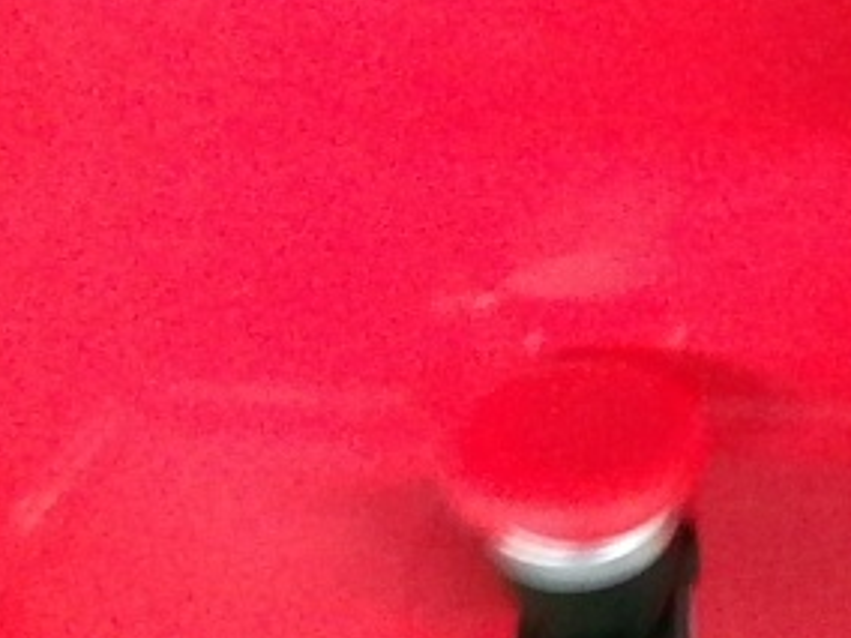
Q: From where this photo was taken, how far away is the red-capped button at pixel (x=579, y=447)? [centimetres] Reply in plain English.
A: Looking through the camera, the red-capped button at pixel (x=579, y=447) is about 17 cm away.
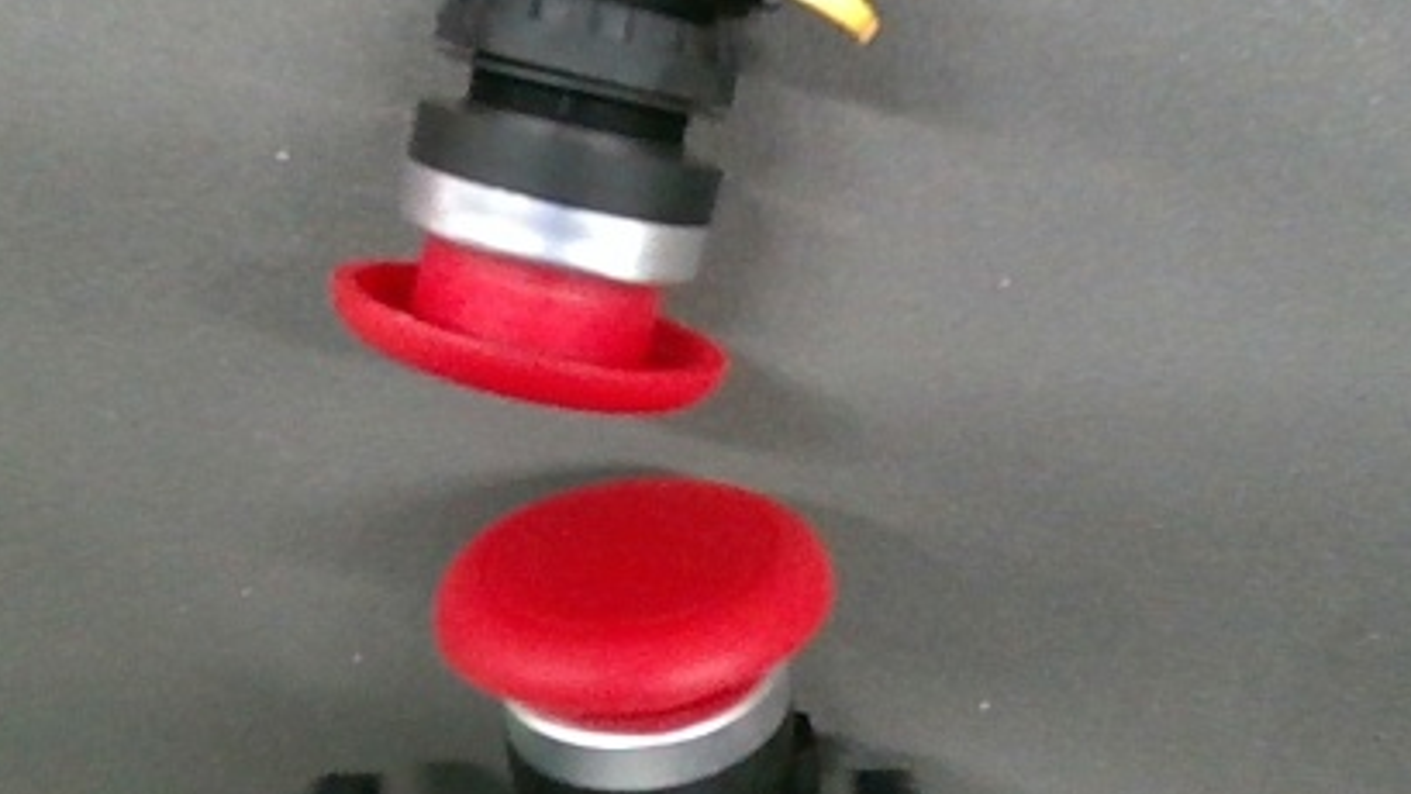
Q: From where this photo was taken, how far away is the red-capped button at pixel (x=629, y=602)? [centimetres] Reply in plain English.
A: Looking through the camera, the red-capped button at pixel (x=629, y=602) is about 13 cm away.
